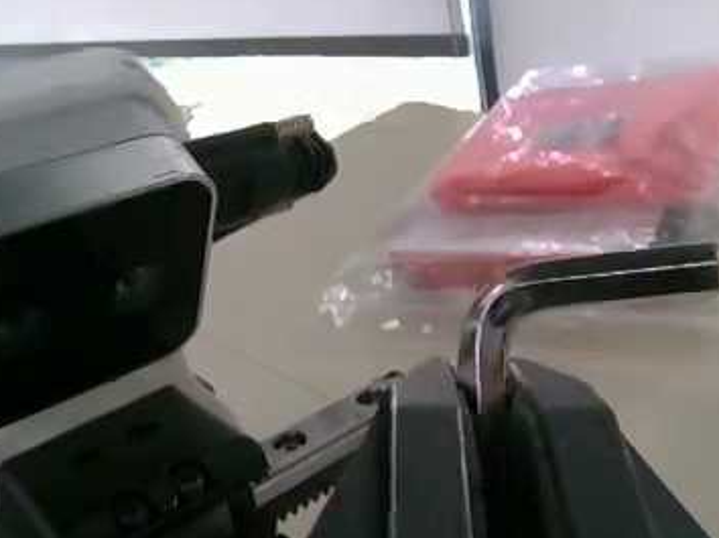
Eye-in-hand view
1. Give me the direct distance from the surface at (573, 236) to the surface at (133, 520).
(A) 0.53 m
(B) 0.76 m
(C) 0.26 m
(D) 0.37 m
(D)
2. What's the distance to the surface at (198, 384) from the camera position?
(A) 0.02 m
(B) 0.07 m
(C) 0.03 m
(D) 0.15 m
(D)
3. Say the depth of the surface at (573, 236).
(A) 0.23 m
(B) 0.46 m
(B)
4. Estimate the camera's range to the surface at (600, 242).
(A) 0.23 m
(B) 0.45 m
(C) 0.06 m
(D) 0.12 m
(B)
5. Depth-wise, the surface at (616, 502) or the surface at (133, 520): which comes first?
(A) the surface at (133, 520)
(B) the surface at (616, 502)
(B)
